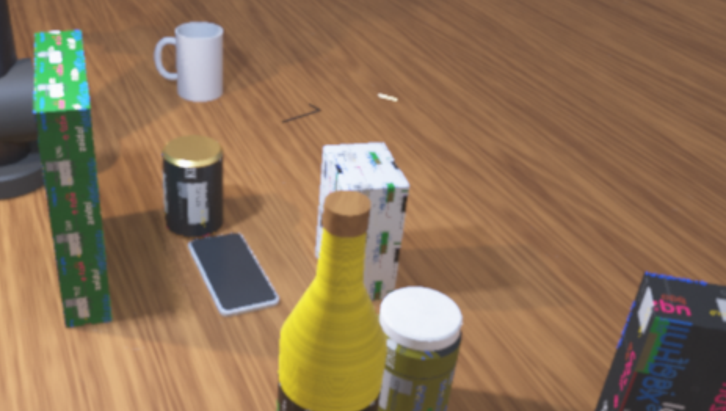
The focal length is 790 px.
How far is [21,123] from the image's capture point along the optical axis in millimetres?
957

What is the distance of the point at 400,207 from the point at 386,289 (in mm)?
109

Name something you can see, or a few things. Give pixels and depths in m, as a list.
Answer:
- phone [232,275]: 0.890 m
- mug [196,60]: 1.240 m
- can [193,185]: 0.910 m
- box [71,176]: 0.708 m

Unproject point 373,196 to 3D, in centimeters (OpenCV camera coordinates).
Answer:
(1.0, -0.9, 81.2)

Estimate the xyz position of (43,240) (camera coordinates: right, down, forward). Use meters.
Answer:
(-0.389, 0.043, 0.921)

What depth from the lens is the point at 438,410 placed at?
0.719 m

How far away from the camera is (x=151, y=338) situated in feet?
2.631

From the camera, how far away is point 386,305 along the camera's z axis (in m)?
0.697

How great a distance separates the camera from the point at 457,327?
68.3cm

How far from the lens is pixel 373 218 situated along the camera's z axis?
2.716 feet

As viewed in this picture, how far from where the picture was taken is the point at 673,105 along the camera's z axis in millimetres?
1417

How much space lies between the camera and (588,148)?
1255 mm
